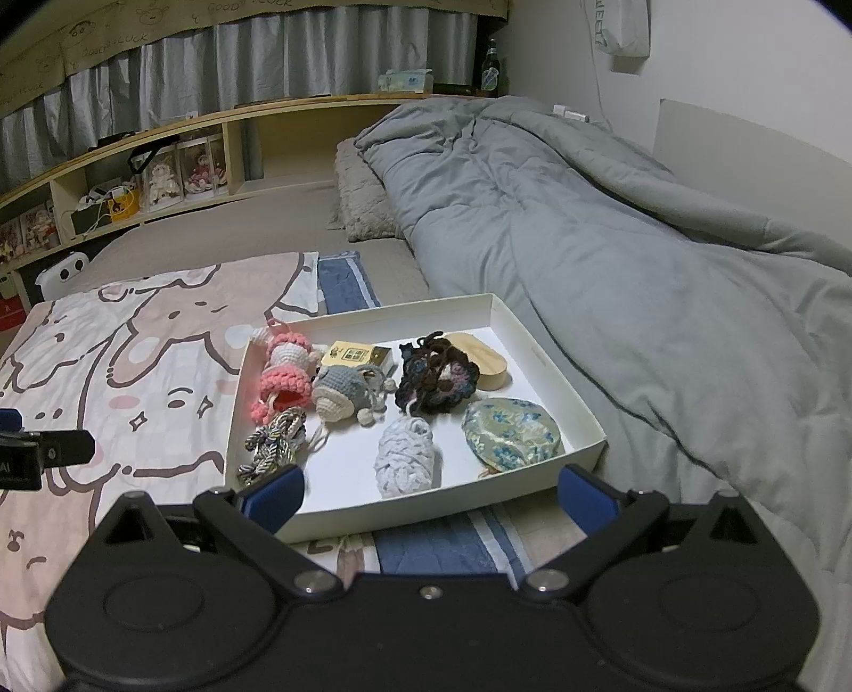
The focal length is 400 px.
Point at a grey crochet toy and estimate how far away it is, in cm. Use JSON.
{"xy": [344, 390], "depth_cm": 36.9}
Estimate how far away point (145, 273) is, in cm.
69.1
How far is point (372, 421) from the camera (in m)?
0.39
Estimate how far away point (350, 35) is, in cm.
103.2
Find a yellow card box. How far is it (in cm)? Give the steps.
Position in the image: (350, 354)
Edge pixels: (326, 352), (393, 361)
Apparent span = √((393 - 326)² + (361 - 352)²) = 68 px
True span ≈ 7.8 cm
Distance from the camera = focal length × true span / apparent span = 400 × 7.8 / 68 = 45.9 cm
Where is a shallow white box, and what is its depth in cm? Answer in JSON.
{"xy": [326, 517], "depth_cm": 26.6}
